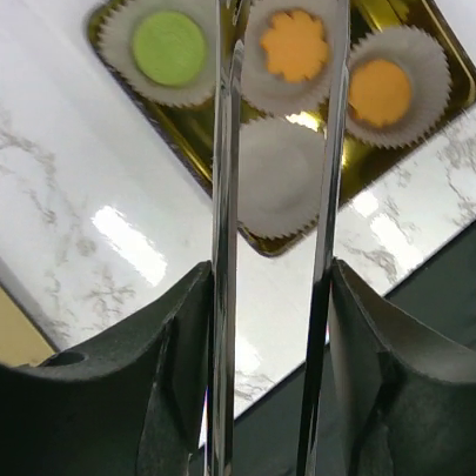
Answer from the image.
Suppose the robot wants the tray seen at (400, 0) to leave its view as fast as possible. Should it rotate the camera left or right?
left
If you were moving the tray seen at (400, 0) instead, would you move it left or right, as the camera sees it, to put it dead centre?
left
